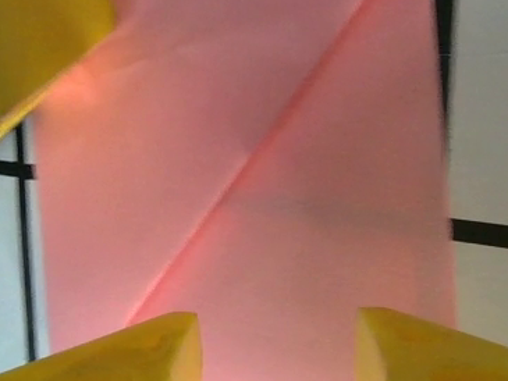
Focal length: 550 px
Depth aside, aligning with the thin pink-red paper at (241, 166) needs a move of 0.7 cm left and 1.7 cm up.
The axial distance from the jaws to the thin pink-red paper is 3.0 cm.
